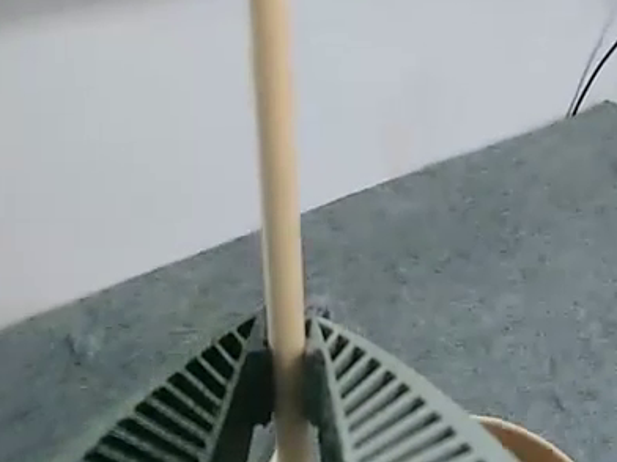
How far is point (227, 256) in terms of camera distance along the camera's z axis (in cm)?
53.5

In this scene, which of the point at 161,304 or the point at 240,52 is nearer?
the point at 240,52

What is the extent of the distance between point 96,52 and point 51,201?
0.10 m

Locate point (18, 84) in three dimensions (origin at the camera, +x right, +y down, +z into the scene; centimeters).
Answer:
(-15.5, -7.9, 37.9)

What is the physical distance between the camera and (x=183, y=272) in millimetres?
521

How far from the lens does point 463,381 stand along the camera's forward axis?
46.1 centimetres

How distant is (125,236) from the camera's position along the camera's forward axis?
1.604 ft

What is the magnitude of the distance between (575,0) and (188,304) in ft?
1.30

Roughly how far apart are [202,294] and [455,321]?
18.0cm

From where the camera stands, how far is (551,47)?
60.8 cm

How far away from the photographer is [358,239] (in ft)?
1.81

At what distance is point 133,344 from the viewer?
1.552ft

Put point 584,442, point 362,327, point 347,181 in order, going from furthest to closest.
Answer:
point 347,181
point 362,327
point 584,442

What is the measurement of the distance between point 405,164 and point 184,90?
23.3 centimetres

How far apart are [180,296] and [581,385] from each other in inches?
10.86

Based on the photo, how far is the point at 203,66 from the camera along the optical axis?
17.10 inches

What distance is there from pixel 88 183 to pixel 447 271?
0.27 metres

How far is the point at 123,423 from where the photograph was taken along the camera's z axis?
102 mm

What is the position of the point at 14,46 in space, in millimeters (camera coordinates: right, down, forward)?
(-151, -95, 364)

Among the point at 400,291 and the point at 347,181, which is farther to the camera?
the point at 347,181

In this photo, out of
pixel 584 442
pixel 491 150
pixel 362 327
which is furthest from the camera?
pixel 491 150

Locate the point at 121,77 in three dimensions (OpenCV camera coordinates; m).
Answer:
(-0.108, -0.089, 0.409)
